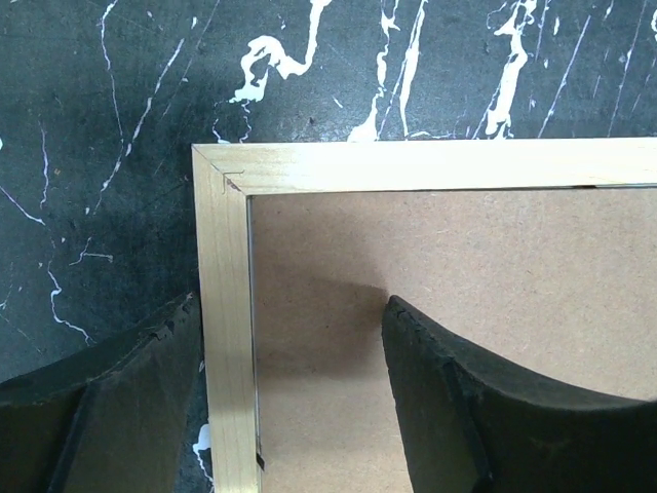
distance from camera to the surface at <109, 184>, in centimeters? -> 13.8 centimeters, roughly.
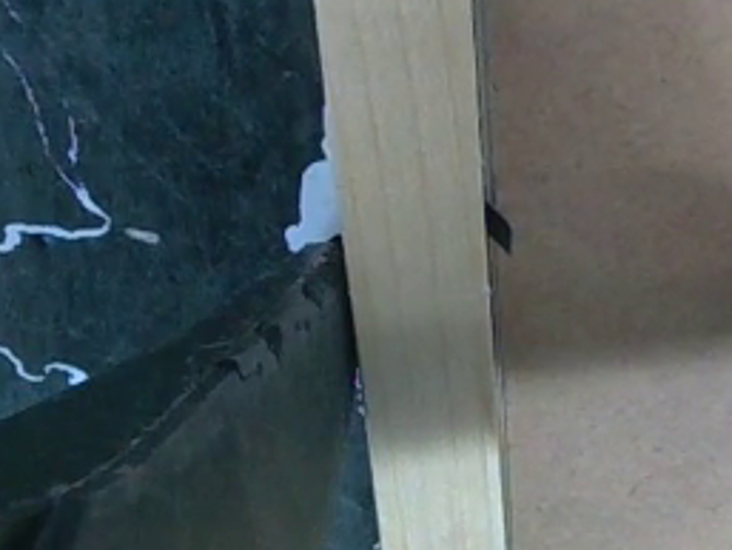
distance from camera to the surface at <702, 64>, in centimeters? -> 13.4 centimeters, roughly.
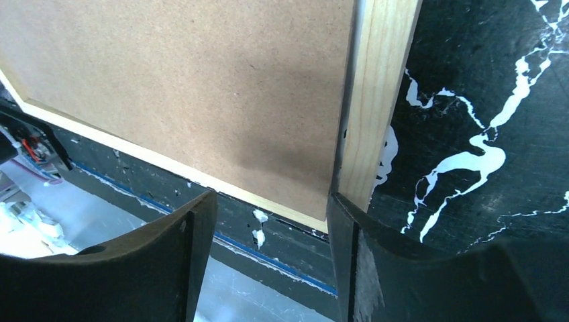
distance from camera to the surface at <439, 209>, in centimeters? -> 14.3 centimeters, roughly.
